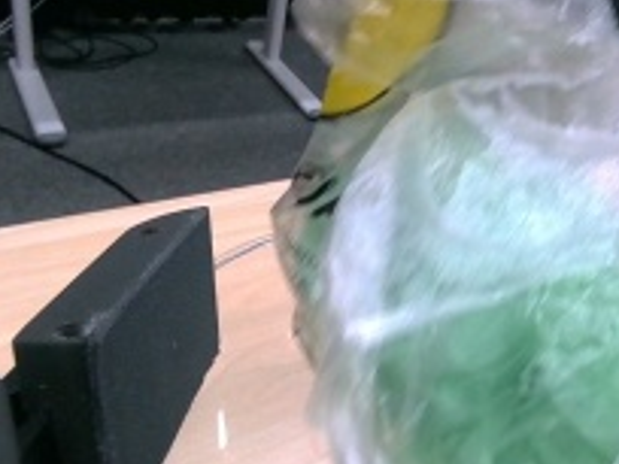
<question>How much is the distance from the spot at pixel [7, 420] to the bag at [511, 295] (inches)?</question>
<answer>Roughly 4 in.</answer>
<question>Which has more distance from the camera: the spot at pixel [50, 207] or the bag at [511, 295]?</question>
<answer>The spot at pixel [50, 207] is farther.</answer>
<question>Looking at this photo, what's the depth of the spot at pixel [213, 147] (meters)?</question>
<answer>1.85 m.</answer>
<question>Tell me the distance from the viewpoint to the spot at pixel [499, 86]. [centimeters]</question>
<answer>It's 14 cm away.</answer>
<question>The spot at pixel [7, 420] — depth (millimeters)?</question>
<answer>Approximately 63 mm.</answer>
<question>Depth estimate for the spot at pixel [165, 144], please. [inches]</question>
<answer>About 72 in from the camera.</answer>
